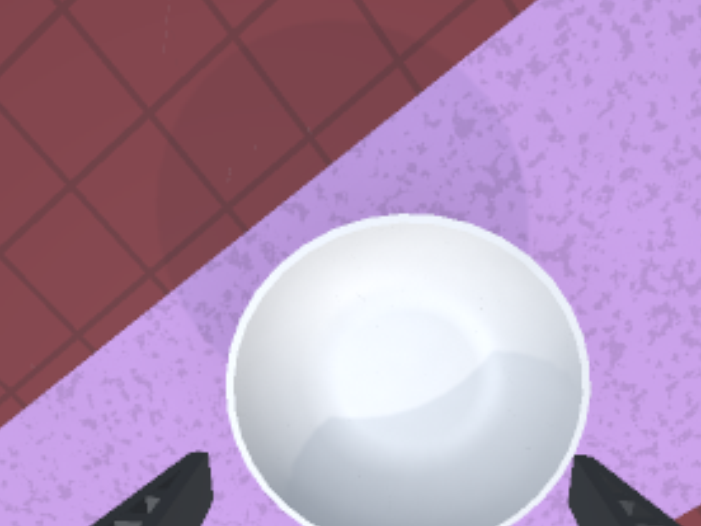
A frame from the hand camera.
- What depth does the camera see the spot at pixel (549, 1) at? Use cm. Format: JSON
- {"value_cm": 24}
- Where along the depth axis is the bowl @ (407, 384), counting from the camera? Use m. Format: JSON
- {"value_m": 0.26}
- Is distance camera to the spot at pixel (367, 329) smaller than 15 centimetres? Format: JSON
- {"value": false}
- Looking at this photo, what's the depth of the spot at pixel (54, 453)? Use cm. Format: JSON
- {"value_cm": 28}
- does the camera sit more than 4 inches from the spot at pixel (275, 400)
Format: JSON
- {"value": true}
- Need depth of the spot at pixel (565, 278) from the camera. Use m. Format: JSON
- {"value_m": 0.26}
